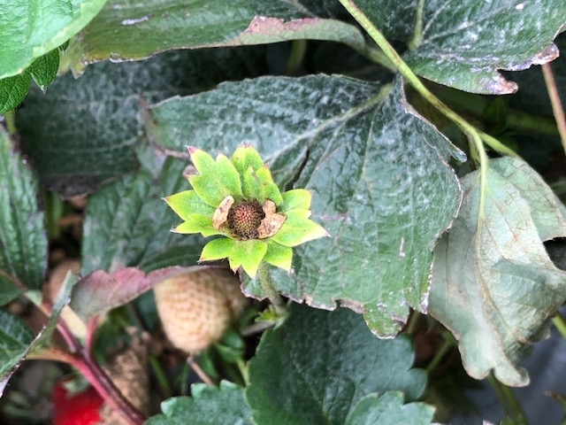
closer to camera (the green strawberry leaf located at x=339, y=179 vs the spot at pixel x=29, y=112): the green strawberry leaf located at x=339, y=179
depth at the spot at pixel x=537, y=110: 11.3 in
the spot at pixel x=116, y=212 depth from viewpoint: 11.4 in
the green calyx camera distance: 7.6 in
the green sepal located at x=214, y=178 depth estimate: 7.7 in
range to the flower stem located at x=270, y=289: 8.9 in
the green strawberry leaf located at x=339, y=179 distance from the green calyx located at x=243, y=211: 2.2 in
